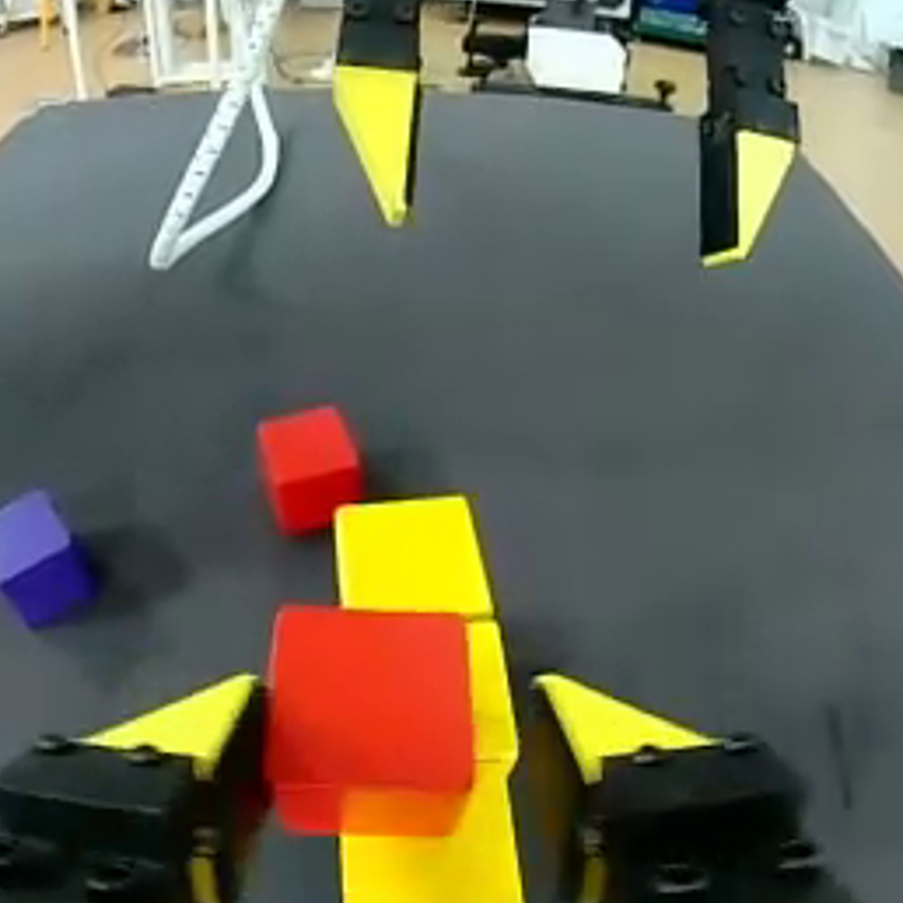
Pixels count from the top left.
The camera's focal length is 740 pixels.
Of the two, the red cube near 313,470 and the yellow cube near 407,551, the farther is the red cube.
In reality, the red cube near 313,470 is 3.2cm wide.
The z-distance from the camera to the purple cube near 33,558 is 21.4cm.
